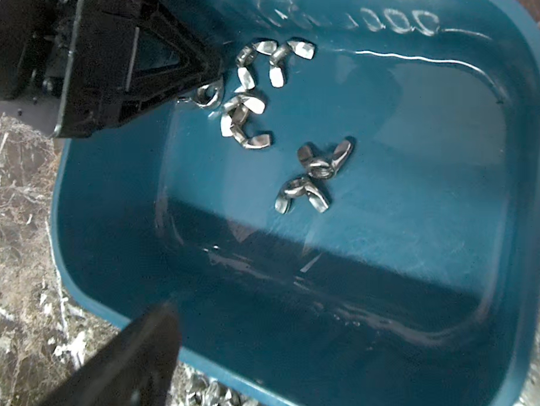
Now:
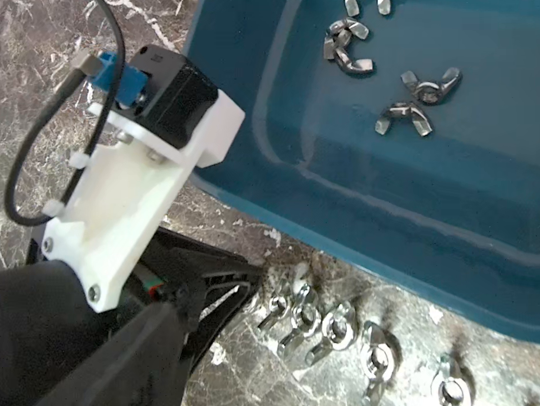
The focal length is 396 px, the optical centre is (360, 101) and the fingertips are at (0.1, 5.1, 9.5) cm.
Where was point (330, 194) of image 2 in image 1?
[235, 279]
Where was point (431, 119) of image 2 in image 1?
[327, 194]
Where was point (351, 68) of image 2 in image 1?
[249, 145]
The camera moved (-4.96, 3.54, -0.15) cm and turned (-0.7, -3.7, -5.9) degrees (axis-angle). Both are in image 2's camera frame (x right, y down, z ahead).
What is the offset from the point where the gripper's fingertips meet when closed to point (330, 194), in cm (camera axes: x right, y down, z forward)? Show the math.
Same point in image 1: (235, 279)
Lens distortion: small
Without the rotation = (235, 279) rotated by (0.7, 3.7, 5.9) degrees = (246, 258)
Parallax in x = 246 − 330 = -84 px
Pixels from centre = 246 − 360 = -114 px
Depth = (focal length × move right − pixels from centre × move ahead) ÷ parallax = (396 × (-4.96) − (-114) × (-0.15)) ÷ (-84) = (-1964.16 − 17.1) ÷ (-84) = -1981.26 ÷ (-84) = 23.6 cm
Right of the camera ≈ -1.8 cm
Down from the camera ≈ 5.1 cm
Offset = (right, down, depth) − fingertips = (-1.8, 5.1, 23.6) − (0.1, 5.1, 9.5) = (-1.9, 0.0, 14.1) cm
If I closed now, would that point be between the fingertips? no
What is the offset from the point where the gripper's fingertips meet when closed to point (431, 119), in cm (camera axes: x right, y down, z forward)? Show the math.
Same point in image 1: (327, 194)
Lens distortion: small
Without the rotation = (327, 194) rotated by (0.7, 3.7, 5.9) degrees = (344, 186)
Parallax in x = 344 − 431 = -87 px
Pixels from centre = 344 − 360 = -16 px
Depth = (focal length × move right − pixels from centre × move ahead) ÷ parallax = (396 × (-4.96) − (-16) × (-0.15)) ÷ (-87) = (-1964.16 − 2.4) ÷ (-87) = -1966.56 ÷ (-87) = 22.6 cm
Right of the camera = (x − centre x) × depth ÷ focal length = (431 − 360) × 22.6 ÷ 396 = 4.1 cm
Down from the camera = (y − centre y) × depth ÷ focal length = (119 − 101) × 22.6 ÷ 396 = 1.0 cm
Offset = (right, down, depth) − fingertips = (4.1, 1.0, 22.6) − (0.1, 5.1, 9.5) = (4.0, -4.1, 13.1) cm
If I closed now, would that point be between the fingertips? no
